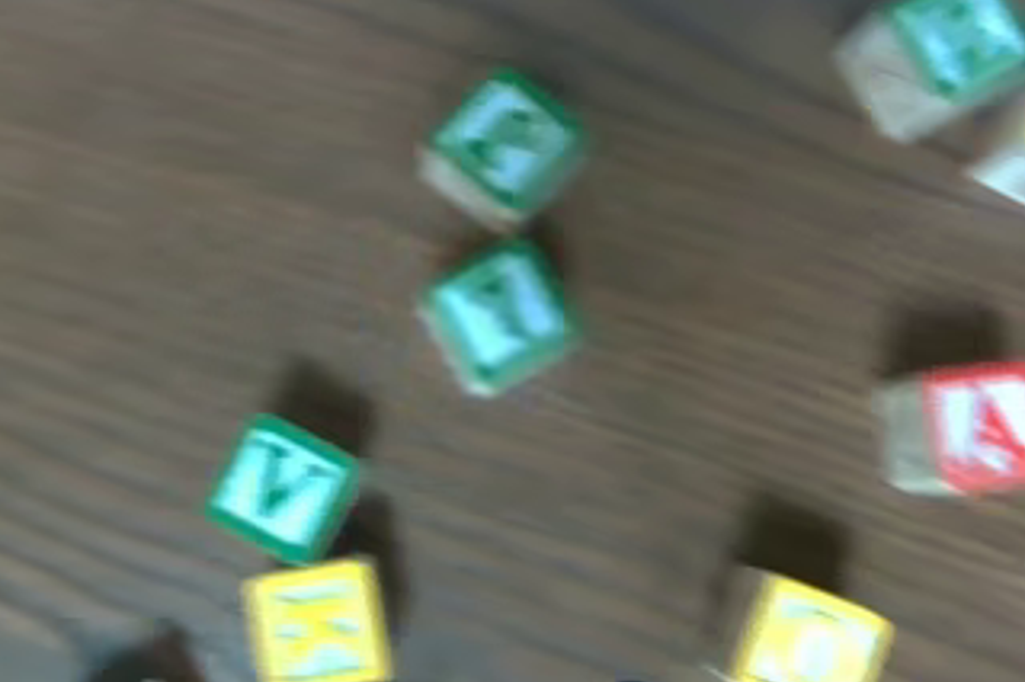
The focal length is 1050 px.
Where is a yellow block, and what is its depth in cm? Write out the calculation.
Position in the image: (811, 651)
Opposite edges: (744, 629), (876, 677)
Apparent span = sqrt((876 - 744)^2 + (677 - 629)^2) = 140 px
Actual span ≈ 3.4 cm
Distance from the camera = focal length * actual span / apparent span = 1050 * 3.4 / 140 = 25.5 cm
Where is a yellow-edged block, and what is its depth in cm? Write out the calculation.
Position in the image: (312, 609)
Opposite edges: (250, 640), (382, 617)
Apparent span = sqrt((382 - 250)^2 + (640 - 617)^2) = 134 px
Actual span ≈ 3.4 cm
Distance from the camera = focal length * actual span / apparent span = 1050 * 3.4 / 134 = 26.6 cm
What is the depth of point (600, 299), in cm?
29.6
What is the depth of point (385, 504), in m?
0.293
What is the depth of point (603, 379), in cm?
29.4
